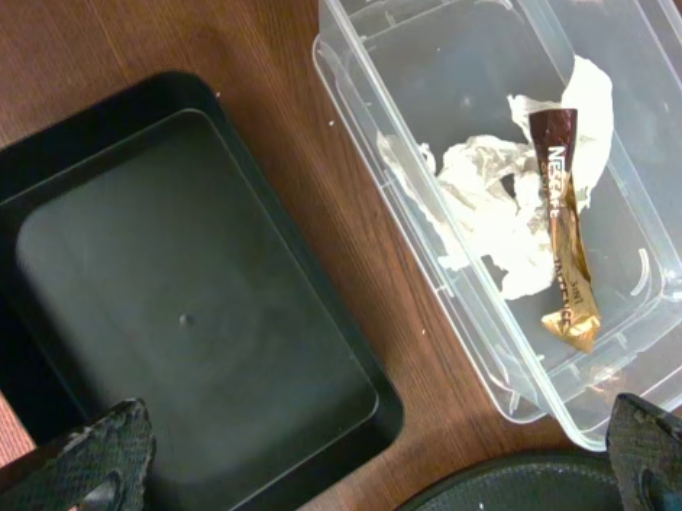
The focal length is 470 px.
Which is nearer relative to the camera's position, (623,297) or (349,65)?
(349,65)

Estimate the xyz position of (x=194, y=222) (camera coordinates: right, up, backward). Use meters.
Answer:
(-0.098, 0.023, -0.329)

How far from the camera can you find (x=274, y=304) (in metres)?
0.330

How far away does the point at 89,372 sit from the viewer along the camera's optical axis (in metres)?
0.319

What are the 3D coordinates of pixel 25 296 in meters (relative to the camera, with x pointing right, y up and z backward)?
(-0.201, -0.026, -0.319)

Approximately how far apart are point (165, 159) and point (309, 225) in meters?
0.106

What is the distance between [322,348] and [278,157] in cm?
13.8

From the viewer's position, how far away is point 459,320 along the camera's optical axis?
0.342m

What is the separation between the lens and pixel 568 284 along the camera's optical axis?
317 millimetres

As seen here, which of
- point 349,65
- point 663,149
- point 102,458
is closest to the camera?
point 102,458

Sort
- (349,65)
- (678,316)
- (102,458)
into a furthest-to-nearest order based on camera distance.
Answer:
(678,316), (349,65), (102,458)

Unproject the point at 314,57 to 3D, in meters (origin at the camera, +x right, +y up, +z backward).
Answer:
(-0.018, 0.144, -0.344)

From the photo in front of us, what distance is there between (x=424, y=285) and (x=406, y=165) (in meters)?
0.097

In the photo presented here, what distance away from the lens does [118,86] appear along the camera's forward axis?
0.331 metres

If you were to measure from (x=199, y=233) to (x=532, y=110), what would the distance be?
25.6cm

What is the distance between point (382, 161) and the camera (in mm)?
330

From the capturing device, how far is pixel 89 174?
0.327 meters

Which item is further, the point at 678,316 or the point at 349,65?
the point at 678,316

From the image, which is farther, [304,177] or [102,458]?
[304,177]

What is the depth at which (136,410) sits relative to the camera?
0.094 meters

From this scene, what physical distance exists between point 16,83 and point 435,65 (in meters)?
0.285

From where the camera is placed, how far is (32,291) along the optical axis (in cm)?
32.0

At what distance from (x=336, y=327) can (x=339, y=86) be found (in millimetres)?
170
